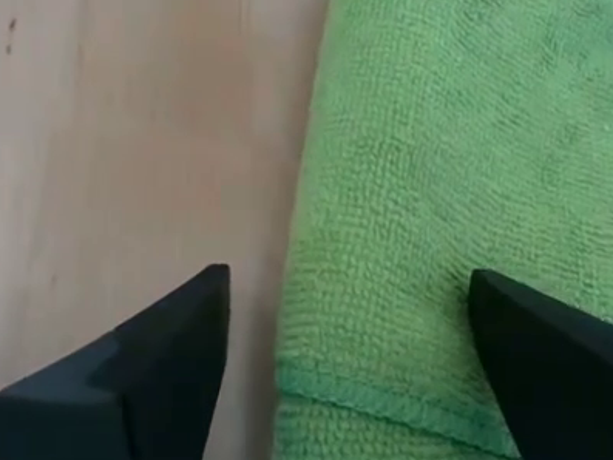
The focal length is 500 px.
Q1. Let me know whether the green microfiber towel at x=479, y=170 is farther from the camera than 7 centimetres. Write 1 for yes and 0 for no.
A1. 1

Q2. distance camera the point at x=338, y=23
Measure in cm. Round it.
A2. 13 centimetres

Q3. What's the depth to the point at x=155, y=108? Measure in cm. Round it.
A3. 12 centimetres

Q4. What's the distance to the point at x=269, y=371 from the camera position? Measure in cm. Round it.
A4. 10 centimetres

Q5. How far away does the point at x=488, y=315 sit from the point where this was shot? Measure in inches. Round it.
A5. 3 inches

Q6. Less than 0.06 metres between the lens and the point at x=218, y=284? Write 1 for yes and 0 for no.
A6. 0

